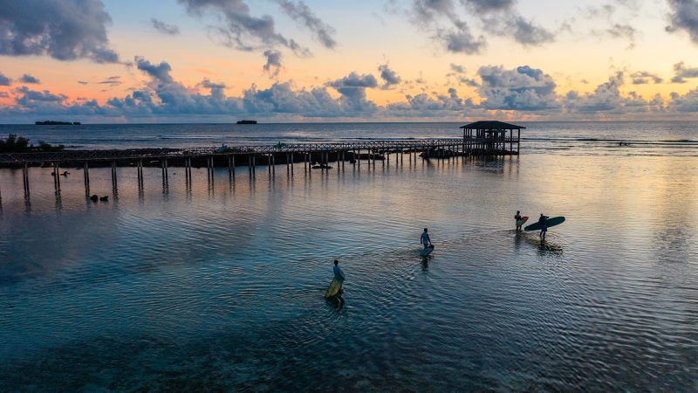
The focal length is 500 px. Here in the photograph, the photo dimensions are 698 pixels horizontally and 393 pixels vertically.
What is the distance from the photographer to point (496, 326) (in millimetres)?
16578

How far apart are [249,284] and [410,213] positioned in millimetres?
18201

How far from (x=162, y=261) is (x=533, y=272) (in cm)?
1753

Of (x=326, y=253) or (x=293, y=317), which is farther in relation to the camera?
(x=326, y=253)

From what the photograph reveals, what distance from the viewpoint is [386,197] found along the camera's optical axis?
148 feet

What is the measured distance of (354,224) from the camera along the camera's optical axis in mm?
32562

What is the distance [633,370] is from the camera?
45.1 feet

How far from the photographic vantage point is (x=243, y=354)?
15.0 m

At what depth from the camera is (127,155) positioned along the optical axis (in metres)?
59.7

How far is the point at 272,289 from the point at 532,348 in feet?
33.3

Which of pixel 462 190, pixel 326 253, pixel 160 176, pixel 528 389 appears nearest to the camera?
pixel 528 389

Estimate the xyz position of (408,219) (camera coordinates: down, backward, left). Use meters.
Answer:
(1.60, -34.28, -4.13)

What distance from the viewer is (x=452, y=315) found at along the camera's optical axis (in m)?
17.5

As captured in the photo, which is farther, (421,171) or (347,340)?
(421,171)

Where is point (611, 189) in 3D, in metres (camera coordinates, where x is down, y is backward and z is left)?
(-0.74, -49.31, -26.06)

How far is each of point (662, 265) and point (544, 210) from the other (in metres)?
15.4

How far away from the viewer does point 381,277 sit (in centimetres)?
2159

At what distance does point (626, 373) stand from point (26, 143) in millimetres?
89550

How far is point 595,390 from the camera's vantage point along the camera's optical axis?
504 inches

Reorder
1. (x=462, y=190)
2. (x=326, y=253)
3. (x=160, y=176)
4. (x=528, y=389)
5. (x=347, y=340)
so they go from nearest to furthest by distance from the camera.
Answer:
1. (x=528, y=389)
2. (x=347, y=340)
3. (x=326, y=253)
4. (x=462, y=190)
5. (x=160, y=176)

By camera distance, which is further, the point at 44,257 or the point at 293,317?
the point at 44,257

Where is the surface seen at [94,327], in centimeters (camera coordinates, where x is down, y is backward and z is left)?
(444, -1688, 865)

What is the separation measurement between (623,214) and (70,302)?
1367 inches
